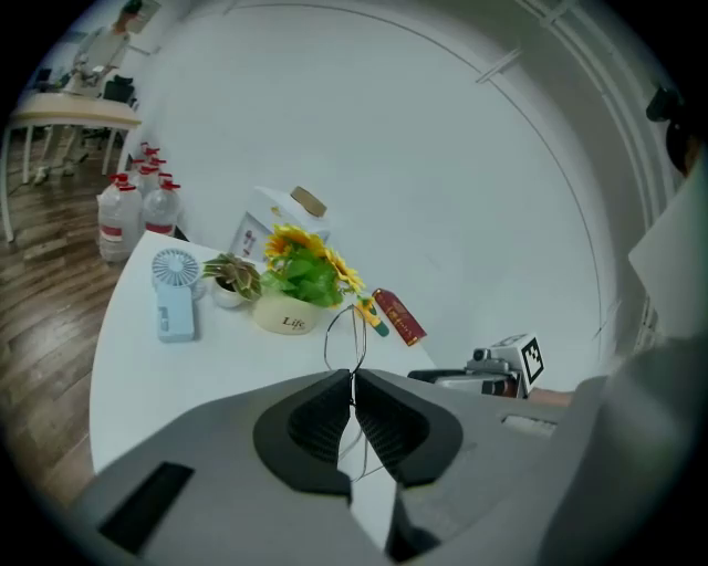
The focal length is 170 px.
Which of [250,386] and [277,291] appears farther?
[277,291]

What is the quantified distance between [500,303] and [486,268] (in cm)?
23.9

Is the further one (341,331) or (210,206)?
(210,206)

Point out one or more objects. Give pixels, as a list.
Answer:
- glasses (326,339)

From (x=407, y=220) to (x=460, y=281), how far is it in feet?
1.411

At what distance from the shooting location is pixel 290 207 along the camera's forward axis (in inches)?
22.73

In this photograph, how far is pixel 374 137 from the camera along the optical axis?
0.674m

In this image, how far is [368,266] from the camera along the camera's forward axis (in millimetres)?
867

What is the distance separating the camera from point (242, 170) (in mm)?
794

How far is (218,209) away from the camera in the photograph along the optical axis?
0.883m

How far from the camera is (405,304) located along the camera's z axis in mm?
875

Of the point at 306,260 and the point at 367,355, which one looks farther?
the point at 367,355

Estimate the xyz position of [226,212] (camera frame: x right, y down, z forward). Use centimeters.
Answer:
(-83.4, -46.9, 88.3)

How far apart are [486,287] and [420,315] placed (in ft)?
1.344

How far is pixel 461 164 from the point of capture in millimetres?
654

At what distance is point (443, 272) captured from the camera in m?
0.811

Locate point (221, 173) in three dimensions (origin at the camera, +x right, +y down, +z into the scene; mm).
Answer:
(-874, -740, 807)

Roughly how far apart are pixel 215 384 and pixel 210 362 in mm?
27
